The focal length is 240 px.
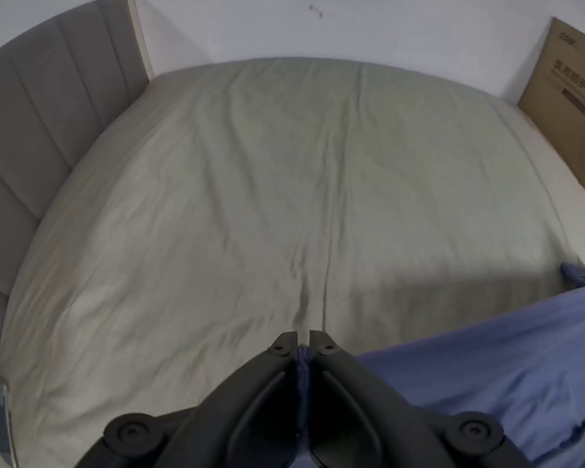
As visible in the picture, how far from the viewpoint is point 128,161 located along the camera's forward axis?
1.229 ft

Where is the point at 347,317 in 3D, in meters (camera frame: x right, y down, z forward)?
(0.054, 0.084, 0.227)

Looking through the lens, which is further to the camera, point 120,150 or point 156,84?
point 156,84

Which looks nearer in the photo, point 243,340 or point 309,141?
point 243,340

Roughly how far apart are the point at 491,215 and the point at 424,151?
162 millimetres

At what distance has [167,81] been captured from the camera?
60.1 cm

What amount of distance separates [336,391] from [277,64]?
2.543ft

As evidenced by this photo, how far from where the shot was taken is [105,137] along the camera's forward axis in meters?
0.44

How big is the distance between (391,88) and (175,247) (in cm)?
61.2

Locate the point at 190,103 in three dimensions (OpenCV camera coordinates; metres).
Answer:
(-0.239, -0.302, 0.480)

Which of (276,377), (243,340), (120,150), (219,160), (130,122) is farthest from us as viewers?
(130,122)

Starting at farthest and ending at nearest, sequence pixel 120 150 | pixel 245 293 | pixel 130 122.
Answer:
pixel 130 122 → pixel 120 150 → pixel 245 293

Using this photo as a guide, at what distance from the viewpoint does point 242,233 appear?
0.28m

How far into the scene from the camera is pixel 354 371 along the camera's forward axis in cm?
7.2

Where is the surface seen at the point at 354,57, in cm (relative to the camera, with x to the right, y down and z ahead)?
(20.1, -59.0, 65.3)

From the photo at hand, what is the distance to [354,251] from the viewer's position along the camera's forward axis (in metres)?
0.27

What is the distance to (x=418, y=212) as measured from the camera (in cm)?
29.8

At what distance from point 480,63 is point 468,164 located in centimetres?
65.7

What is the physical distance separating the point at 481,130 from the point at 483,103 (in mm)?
269

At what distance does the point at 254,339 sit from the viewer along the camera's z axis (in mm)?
217

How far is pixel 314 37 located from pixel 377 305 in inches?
31.26

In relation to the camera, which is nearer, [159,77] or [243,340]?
[243,340]

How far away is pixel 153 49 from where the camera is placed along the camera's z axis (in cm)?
59.4
